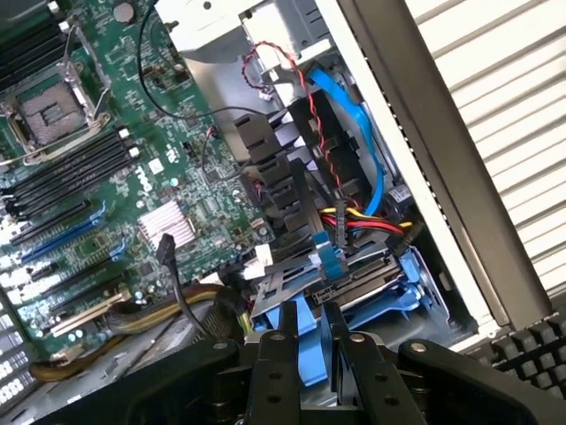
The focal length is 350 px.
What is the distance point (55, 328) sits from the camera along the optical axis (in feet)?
1.170

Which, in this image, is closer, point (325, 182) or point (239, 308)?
point (325, 182)

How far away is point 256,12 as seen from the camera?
263mm

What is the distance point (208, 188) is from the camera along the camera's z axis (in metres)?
0.358

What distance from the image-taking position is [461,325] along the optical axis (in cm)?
22.1

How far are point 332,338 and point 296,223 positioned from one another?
16.6 centimetres

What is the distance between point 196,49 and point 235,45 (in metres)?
0.039

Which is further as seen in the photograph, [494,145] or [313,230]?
[494,145]

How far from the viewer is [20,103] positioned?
0.354m

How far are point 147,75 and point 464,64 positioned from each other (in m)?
0.330

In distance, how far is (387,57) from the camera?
7.63 inches

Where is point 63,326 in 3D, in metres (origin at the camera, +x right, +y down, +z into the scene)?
(-0.228, 0.114, 0.358)

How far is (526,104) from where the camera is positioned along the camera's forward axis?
0.366 meters

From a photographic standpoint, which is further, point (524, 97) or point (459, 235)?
point (524, 97)

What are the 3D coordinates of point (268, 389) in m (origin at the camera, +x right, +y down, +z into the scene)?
(-0.003, 0.040, 0.079)

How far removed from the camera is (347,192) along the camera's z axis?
26.2 cm

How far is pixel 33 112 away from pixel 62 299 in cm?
19.8

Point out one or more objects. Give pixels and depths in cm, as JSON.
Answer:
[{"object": "rectangular silver-grey metal disk", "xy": [357, 281], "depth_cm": 22.4}]
